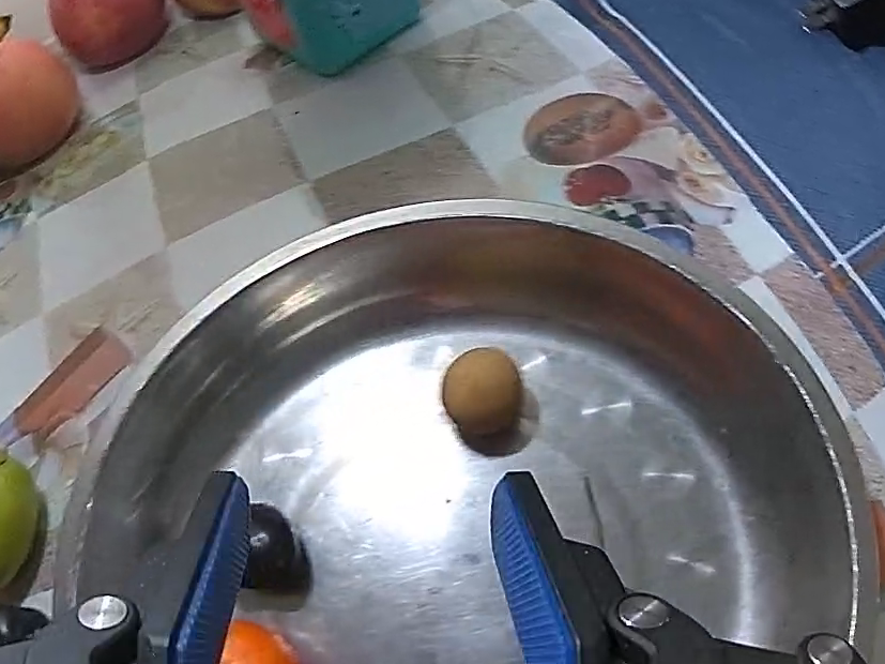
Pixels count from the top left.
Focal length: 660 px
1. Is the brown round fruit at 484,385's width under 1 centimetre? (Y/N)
N
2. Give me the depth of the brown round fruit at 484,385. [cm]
19 centimetres
